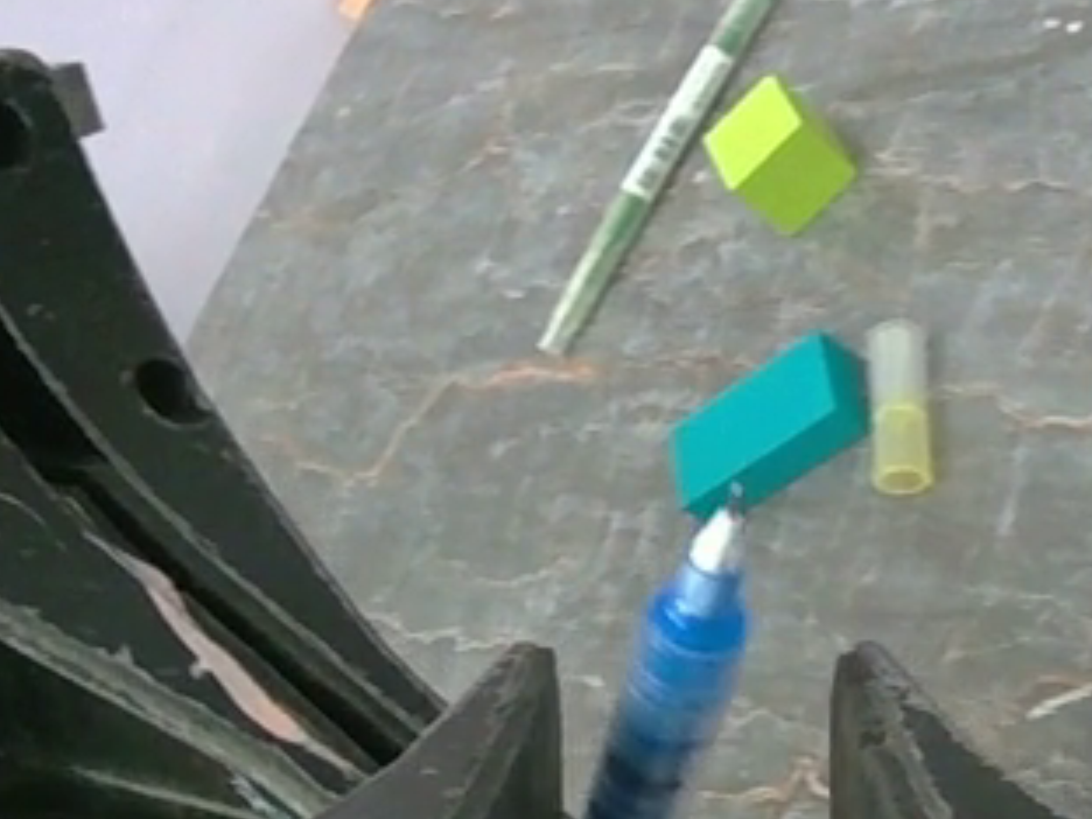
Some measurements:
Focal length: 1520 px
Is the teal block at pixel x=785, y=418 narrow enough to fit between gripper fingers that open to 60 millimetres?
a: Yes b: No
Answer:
a
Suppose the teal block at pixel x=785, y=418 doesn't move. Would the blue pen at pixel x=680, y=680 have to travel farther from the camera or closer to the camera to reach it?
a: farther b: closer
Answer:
a
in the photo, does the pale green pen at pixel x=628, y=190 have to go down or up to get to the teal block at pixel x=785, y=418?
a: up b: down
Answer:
b
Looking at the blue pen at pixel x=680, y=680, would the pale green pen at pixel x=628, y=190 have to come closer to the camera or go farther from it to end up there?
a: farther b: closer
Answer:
b
